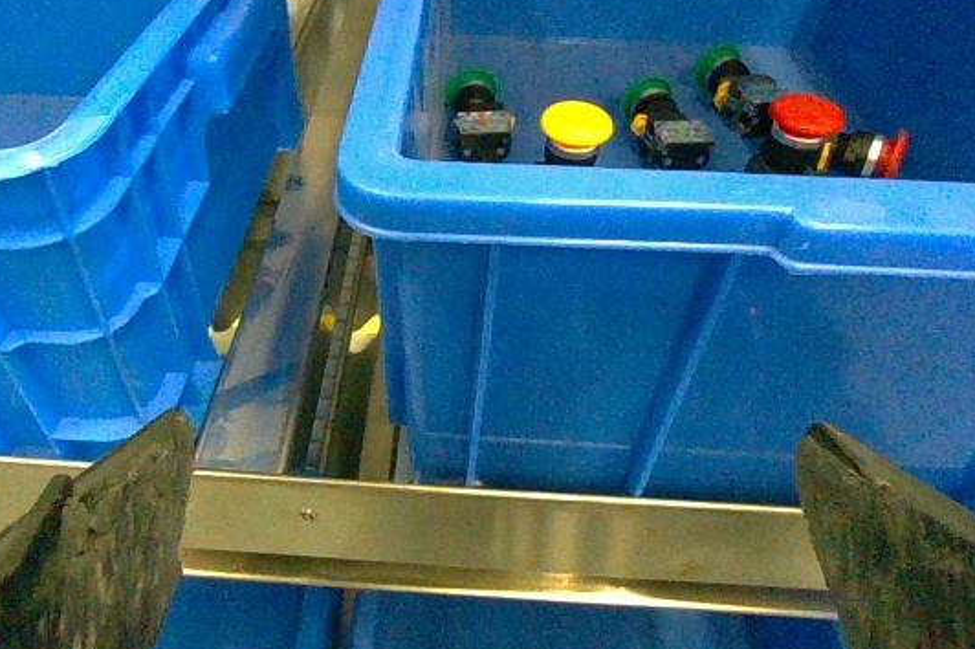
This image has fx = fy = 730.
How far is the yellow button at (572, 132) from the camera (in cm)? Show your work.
Real size ~ 4.3 cm
Endpoints: (541, 132), (614, 132)
Apparent size = 614 - 541 = 73 px
Distance from the camera = focal length * real size / apparent size = 730 * 4.3 / 73 = 43.0 cm
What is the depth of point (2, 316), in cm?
25.1
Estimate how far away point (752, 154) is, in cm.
49.4
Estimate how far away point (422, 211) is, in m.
0.187
